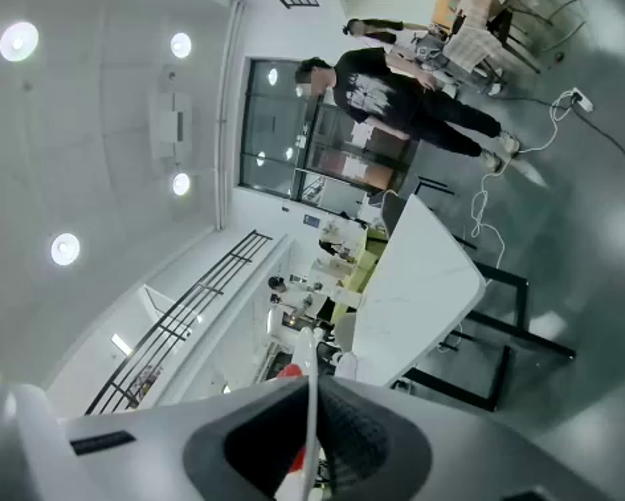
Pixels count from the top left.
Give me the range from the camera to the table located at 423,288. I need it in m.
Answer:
0.48 m
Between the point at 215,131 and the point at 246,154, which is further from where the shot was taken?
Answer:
the point at 246,154
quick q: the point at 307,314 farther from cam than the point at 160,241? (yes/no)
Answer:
no
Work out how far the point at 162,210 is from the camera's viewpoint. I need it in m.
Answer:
4.41 m
